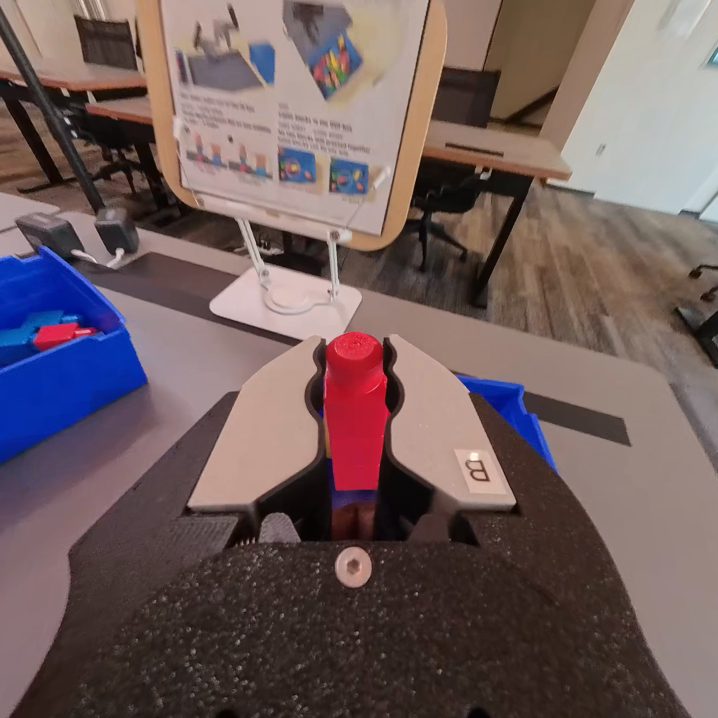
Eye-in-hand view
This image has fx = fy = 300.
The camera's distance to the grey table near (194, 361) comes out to 41.4 centimeters.
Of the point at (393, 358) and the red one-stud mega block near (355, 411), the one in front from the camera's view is the point at (393, 358).
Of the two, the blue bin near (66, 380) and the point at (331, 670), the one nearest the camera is the point at (331, 670).
